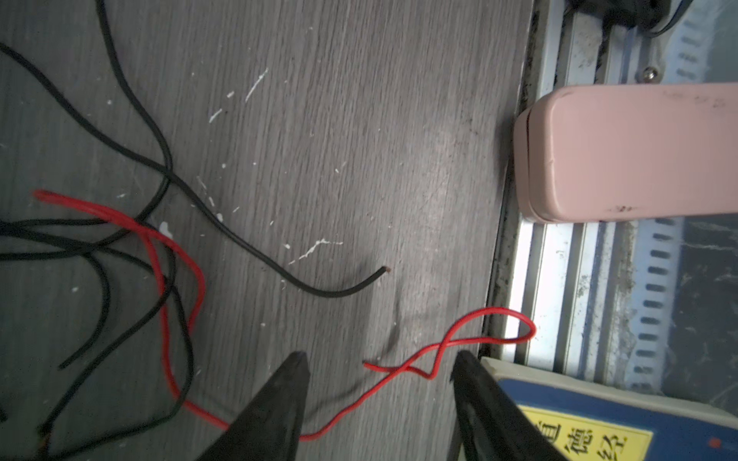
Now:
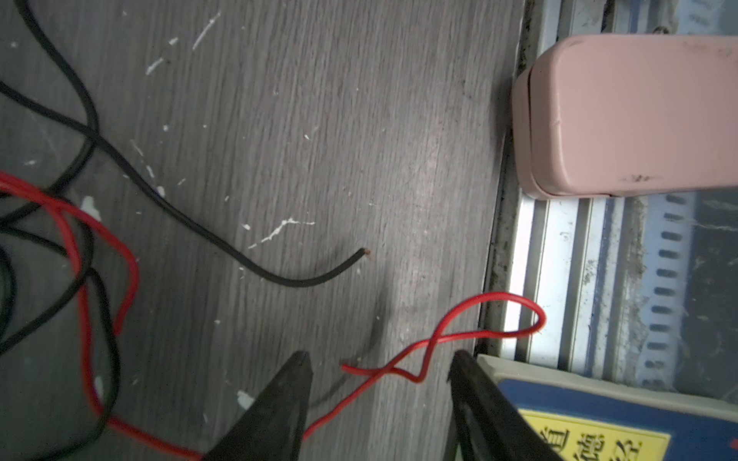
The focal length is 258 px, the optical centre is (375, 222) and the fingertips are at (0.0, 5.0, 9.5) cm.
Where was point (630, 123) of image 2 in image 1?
[616, 161]
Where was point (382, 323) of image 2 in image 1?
[399, 328]
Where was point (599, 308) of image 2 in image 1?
[591, 318]
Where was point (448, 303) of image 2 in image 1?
[456, 312]
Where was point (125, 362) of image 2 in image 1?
[195, 356]
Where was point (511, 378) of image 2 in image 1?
[510, 378]
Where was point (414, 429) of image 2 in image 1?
[425, 420]
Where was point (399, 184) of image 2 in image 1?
[414, 210]
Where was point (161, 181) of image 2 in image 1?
[220, 209]
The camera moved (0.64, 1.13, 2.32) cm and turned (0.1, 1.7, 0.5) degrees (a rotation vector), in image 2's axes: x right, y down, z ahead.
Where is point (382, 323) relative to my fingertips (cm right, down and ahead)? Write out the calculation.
Same point in image 1: (399, 328)
Lens distortion: small
With the camera's turn undone = (399, 328) rotated by (-0.1, -1.7, -0.5) degrees = (392, 328)
Disparity in x = 392 - 382 = 10 px
Pixels from centre = 392 - 375 = 17 px
Depth = (focal length * move right - pixels from centre * move ahead) / disparity = (258 * 0.64 - 17 * 2.32) / 10 = (165.12 - 39.44) / 10 = 125.68 / 10 = 12.6 cm
Right of the camera ~ 0.3 cm
Down from the camera ~ 4.6 cm
From the fingertips = (right, down, depth) - fingertips = (0.3, 4.6, 12.6) - (0.0, 5.0, 9.5) = (0.3, -0.4, 3.1) cm
If I closed now, would that point be between the fingertips? no
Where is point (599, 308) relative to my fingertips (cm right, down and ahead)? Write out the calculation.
Same point in image 1: (591, 318)
Lens distortion: small
With the camera's turn undone = (591, 318) rotated by (-0.1, -1.7, -0.5) degrees = (579, 314)
Disparity in x = 579 - 599 = -20 px
Pixels from centre = 579 - 375 = 204 px
Depth = (focal length * move right - pixels from centre * move ahead) / disparity = (258 * 0.64 - 204 * 2.32) / (-20) = (165.12 - 473.28) / (-20) = -308.16 / (-20) = 15.4 cm
Right of the camera ~ 13.3 cm
Down from the camera ~ 4.9 cm
From the fingertips = (right, down, depth) - fingertips = (13.3, 4.9, 15.4) - (0.0, 5.0, 9.5) = (13.3, -0.1, 5.9) cm
If I closed now, would that point be between the fingertips? no
